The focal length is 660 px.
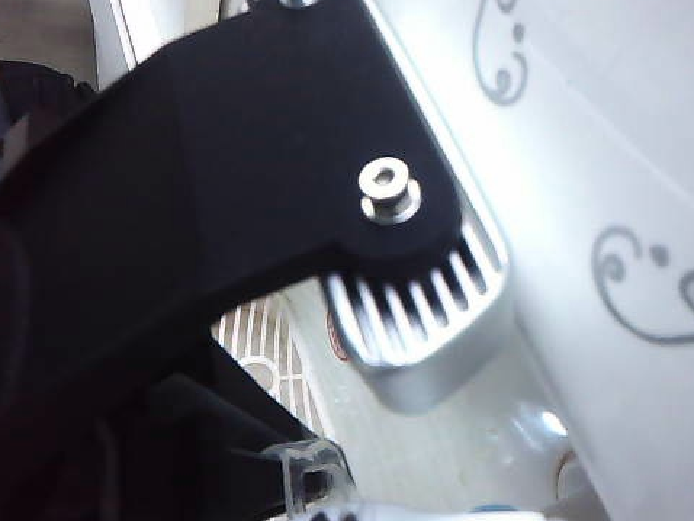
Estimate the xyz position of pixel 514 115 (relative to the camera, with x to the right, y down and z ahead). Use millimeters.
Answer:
(26, -23, 101)

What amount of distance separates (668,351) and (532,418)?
0.11 metres

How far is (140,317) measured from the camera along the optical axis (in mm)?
85

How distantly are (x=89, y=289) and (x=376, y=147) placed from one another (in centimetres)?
4.5

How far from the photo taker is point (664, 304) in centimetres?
8.1

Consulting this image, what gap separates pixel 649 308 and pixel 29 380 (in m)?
0.08

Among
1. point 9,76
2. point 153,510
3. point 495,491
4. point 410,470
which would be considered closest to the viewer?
point 153,510

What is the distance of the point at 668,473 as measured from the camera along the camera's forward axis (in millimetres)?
85

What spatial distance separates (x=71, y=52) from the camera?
111.2 cm

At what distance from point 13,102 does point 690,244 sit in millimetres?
614

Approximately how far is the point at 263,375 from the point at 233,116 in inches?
10.35

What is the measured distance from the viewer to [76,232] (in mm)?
100

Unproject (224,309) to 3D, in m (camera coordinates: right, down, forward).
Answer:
(-0.015, 0.006, 0.081)

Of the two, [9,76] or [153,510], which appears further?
[9,76]

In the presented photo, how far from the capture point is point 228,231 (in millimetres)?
81

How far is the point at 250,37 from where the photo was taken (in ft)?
0.32

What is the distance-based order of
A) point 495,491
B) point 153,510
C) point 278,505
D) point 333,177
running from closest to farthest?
point 333,177 < point 153,510 < point 278,505 < point 495,491

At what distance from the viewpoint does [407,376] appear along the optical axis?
0.258 ft

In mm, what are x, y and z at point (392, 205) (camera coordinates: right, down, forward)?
(5, -6, 75)

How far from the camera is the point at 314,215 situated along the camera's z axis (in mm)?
77

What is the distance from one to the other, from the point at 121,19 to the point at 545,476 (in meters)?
0.45

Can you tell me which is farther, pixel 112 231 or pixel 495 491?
pixel 495 491

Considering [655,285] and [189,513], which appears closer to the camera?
[655,285]
